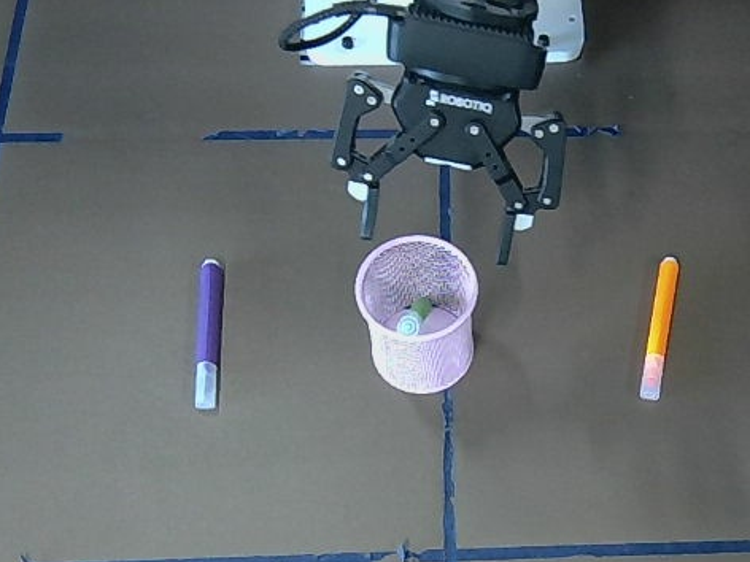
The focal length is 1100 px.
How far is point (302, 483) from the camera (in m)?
0.852
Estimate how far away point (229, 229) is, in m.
0.945
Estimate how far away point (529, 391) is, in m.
0.892
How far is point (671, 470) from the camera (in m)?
0.873
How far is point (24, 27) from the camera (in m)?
1.022
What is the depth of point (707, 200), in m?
0.976
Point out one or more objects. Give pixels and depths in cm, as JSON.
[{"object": "orange highlighter pen", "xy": [666, 296], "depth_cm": 92.7}, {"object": "purple highlighter pen", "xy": [210, 313], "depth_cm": 90.2}, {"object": "pink mesh pen holder", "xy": [418, 292], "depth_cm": 90.6}]
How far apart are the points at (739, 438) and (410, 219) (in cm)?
34.0
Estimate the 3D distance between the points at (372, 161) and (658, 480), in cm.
33.5
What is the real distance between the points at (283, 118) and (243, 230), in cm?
12.6
